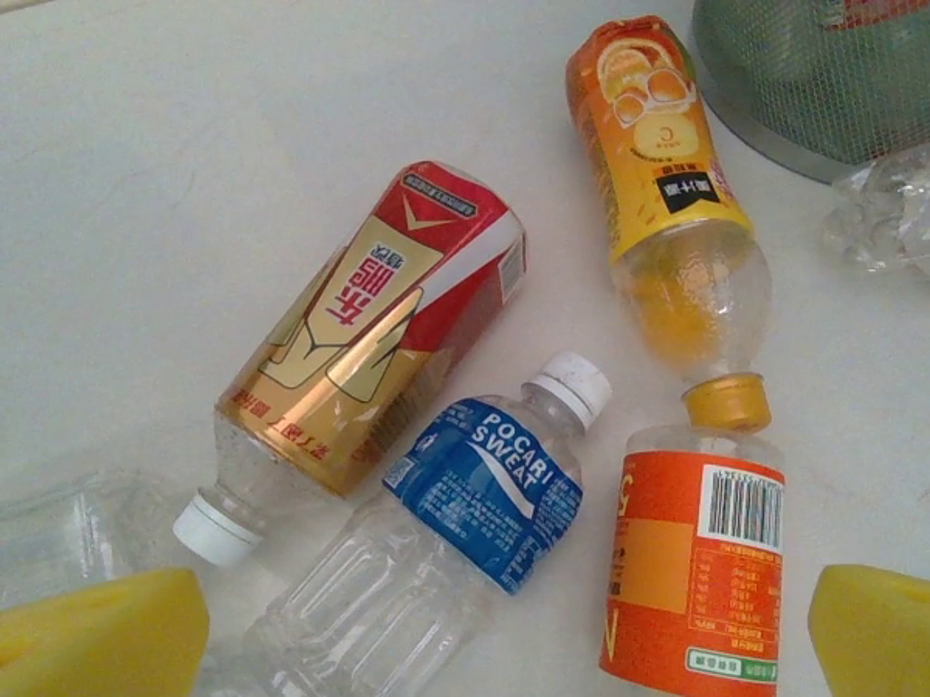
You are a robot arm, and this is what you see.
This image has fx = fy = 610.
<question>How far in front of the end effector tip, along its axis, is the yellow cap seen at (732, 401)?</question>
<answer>5.3 in</answer>
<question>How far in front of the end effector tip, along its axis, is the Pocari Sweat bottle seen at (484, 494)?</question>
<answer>3.9 in</answer>
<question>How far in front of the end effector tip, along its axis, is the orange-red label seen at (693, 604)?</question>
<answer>2.8 in</answer>
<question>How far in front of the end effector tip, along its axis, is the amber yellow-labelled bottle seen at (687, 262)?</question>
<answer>6.6 in</answer>
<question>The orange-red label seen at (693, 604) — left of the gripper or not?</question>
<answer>no</answer>
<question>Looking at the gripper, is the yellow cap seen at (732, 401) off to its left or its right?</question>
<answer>right</answer>
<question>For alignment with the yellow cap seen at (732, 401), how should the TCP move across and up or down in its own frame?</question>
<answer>right: 3.4 in; down: 1.6 in</answer>
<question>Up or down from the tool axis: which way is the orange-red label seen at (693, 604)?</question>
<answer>down</answer>
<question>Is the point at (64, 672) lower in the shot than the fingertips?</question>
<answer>yes</answer>
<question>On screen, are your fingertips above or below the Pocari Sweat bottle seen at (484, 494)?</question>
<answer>below</answer>
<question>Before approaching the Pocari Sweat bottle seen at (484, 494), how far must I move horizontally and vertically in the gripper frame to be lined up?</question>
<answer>left: 0.3 in; down: 2.2 in</answer>
